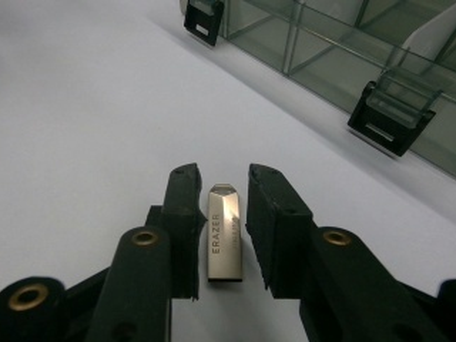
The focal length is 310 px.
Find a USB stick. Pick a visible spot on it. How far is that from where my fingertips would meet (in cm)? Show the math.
Where the fingertips would meet: pixel (221, 194), depth ≈ 11.2 cm
USB stick: pixel (224, 231), depth ≈ 10.8 cm
Forward = object depth - fingertip depth = 10.8 - 11.2 = -0.4 cm
Right of the fingertips ≈ 0.1 cm
Down from the fingertips ≈ 1.3 cm
Straight-line distance = √(forward² + right² + down²) = √((-0.4)² + 0.1² + 1.3²) = 1.4 cm
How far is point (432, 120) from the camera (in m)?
0.119
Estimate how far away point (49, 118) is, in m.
0.159
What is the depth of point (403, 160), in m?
0.136
